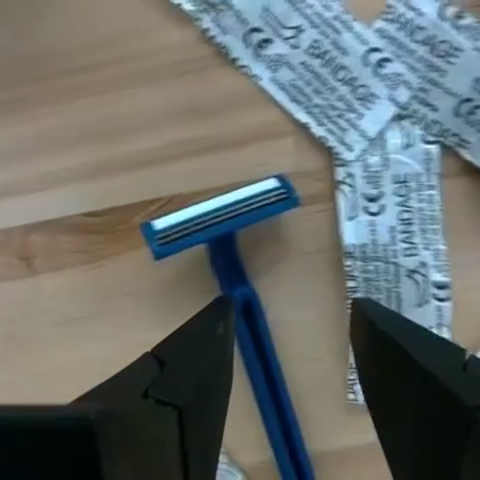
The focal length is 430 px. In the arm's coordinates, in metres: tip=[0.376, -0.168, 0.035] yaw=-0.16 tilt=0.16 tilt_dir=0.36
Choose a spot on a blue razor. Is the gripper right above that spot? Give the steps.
Blue razor: pixel (235, 268)
Spot straight below the gripper: (274, 290)
Error right in the picture: about -0.011 m
Error up in the picture: about 0.008 m
Picture right, in the arm's axes = (cos(yaw), sin(yaw)) = (cos(-0.16), sin(-0.16)) = (0.987, -0.159)
Picture up, in the arm's axes = (-sin(yaw), cos(yaw)) = (0.159, 0.987)
Move = error right * picture right + error up * picture up = -0.011 * (0.987, -0.159) + 0.008 * (0.159, 0.987) = (-0.010, 0.010) m
Target = tip + move = (0.376, -0.168) + (-0.010, 0.010) = (0.366, -0.158) m
Length of the move = sqrt((-0.010)^2 + 0.010^2) = 0.014 m
Lined up (within 0.02 m)? 0.014 < 0.02, so yes
